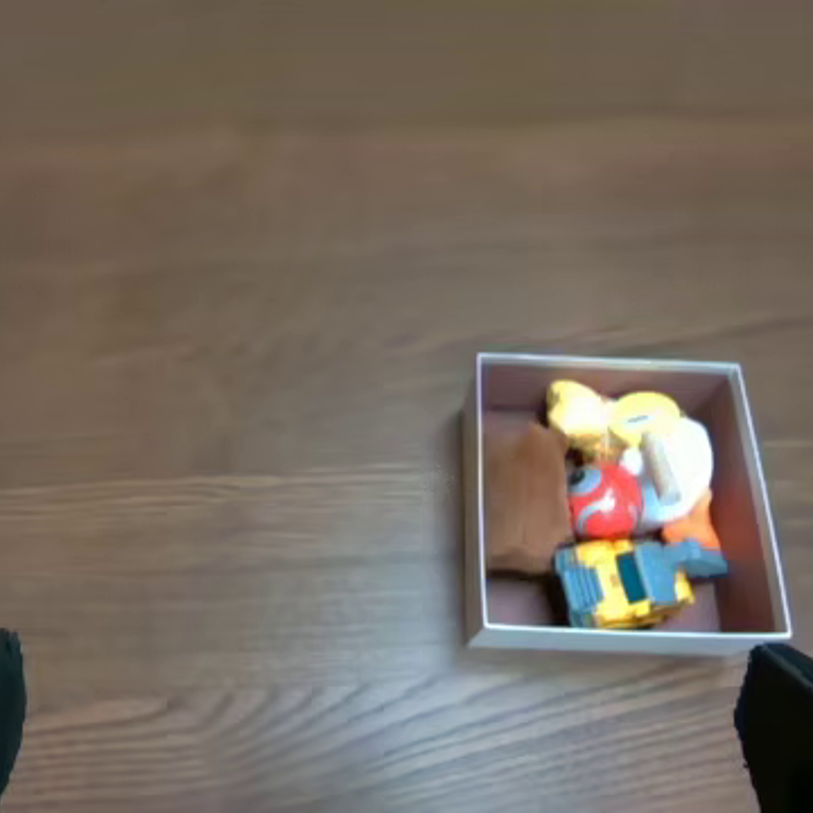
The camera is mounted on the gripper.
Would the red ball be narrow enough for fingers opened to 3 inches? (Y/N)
Y
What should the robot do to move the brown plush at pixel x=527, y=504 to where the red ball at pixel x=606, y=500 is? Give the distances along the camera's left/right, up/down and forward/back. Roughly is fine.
right by 2 inches / up by 0 inches / forward by 1 inch
